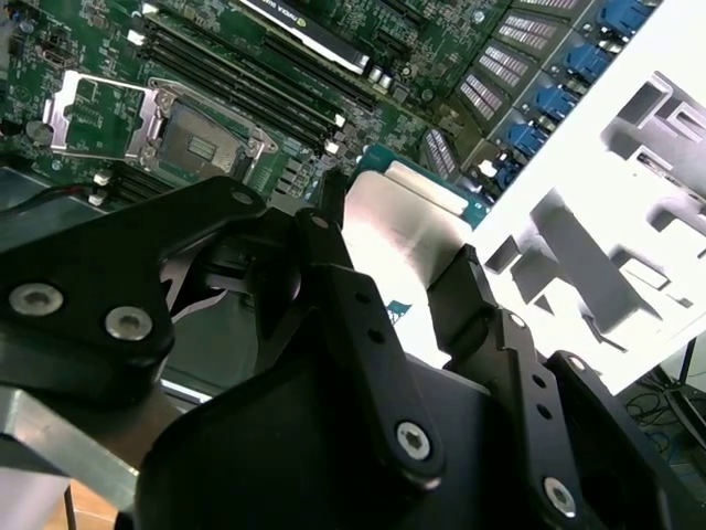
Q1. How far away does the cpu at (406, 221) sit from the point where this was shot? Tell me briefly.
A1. Approximately 15.2 centimetres.

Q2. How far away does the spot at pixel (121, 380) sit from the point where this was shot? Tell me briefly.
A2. Approximately 6.3 centimetres.

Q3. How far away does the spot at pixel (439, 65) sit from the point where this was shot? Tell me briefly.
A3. Approximately 30.0 centimetres.

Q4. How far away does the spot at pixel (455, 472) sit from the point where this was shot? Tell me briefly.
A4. Approximately 7.1 centimetres.

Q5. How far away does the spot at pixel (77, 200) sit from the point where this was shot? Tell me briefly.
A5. Approximately 33.8 centimetres.

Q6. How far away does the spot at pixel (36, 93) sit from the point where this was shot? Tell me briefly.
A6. Approximately 31.3 centimetres.

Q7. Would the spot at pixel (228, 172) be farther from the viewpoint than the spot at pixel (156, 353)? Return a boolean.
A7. True

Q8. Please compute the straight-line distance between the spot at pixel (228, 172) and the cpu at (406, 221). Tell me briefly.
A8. About 23.1 centimetres apart.

